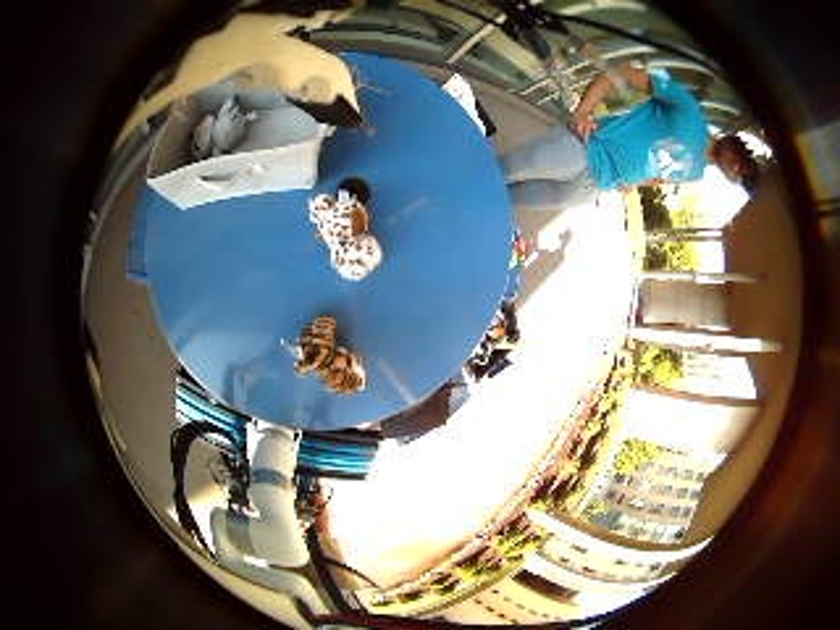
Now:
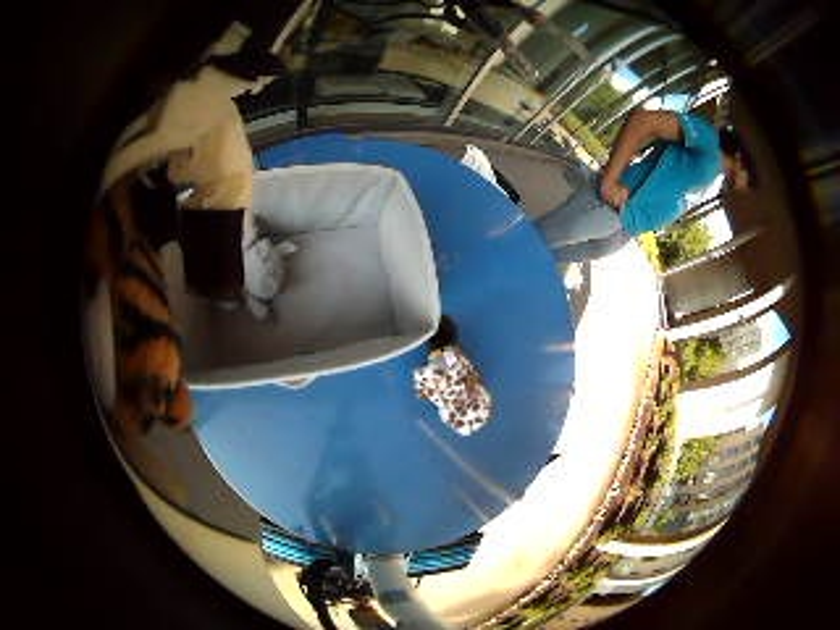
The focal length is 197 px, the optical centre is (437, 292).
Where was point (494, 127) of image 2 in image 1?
[502, 76]
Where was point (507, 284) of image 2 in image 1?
[438, 177]
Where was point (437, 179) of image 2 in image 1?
[393, 82]
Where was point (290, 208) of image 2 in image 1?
[258, 86]
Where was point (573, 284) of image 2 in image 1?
[547, 246]
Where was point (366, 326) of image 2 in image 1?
hidden
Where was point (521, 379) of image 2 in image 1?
[433, 264]
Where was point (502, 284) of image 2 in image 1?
[432, 175]
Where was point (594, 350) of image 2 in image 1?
[553, 316]
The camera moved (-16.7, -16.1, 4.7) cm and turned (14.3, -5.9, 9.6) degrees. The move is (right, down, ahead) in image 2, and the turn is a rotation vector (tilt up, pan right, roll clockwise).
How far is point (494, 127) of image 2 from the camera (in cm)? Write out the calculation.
Match in image 1: (502, 76)
Lens distortion: too large to triangulate
Depth by eye ≈ 187.0 cm
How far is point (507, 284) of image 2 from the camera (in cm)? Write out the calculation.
Match in image 1: (438, 177)
Lens distortion: too large to triangulate
Depth by eye ≈ 49.3 cm
